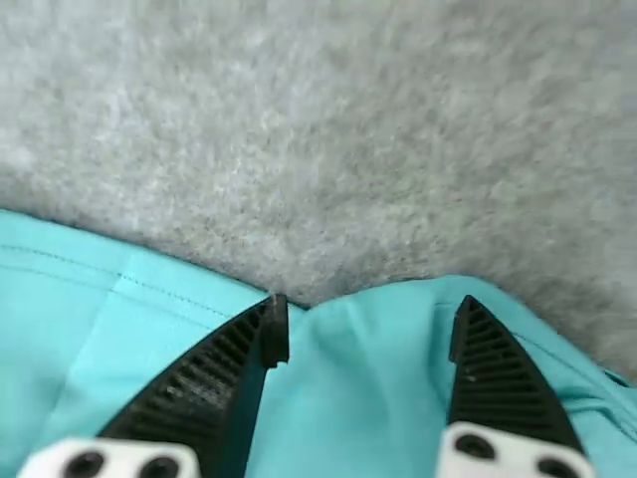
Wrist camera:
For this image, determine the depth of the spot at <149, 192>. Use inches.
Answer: approx. 5.9 in
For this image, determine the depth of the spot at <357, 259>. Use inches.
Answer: approx. 6.3 in
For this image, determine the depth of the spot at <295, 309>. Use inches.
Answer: approx. 6.3 in
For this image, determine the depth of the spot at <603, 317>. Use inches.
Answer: approx. 6.7 in
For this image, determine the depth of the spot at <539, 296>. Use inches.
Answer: approx. 6.6 in
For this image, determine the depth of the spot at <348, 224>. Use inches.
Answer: approx. 6.2 in
